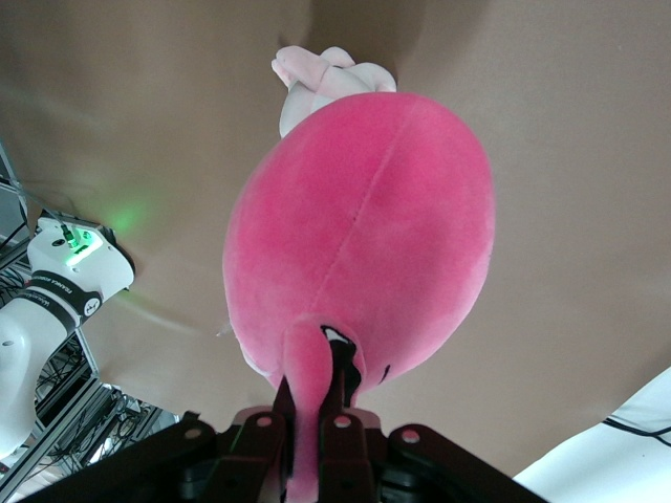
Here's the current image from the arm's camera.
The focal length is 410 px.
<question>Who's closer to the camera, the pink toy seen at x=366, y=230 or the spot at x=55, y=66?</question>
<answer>The pink toy seen at x=366, y=230.</answer>
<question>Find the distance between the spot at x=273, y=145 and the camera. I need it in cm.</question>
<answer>Approximately 57.2 centimeters.</answer>
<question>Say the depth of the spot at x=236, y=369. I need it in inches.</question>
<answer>Approximately 40.5 inches.</answer>
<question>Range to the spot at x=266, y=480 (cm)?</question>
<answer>Approximately 9.0 centimeters.</answer>
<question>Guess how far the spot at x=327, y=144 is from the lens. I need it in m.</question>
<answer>Approximately 0.175 meters.</answer>
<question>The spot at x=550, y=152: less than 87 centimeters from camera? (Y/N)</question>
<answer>Y.</answer>
